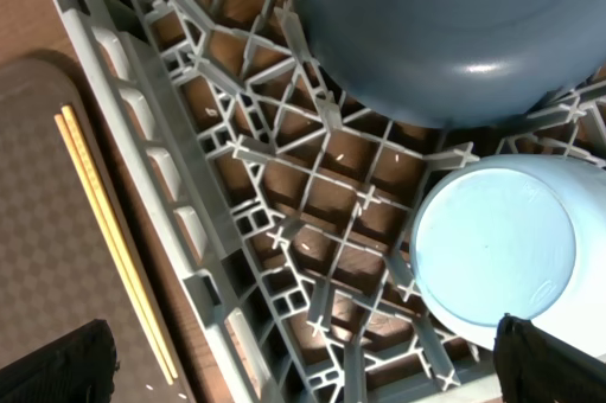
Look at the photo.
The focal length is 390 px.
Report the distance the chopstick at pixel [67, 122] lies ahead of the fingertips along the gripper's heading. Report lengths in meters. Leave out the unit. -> 0.241
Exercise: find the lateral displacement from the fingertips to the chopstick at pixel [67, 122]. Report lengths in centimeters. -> 18.9 to the left
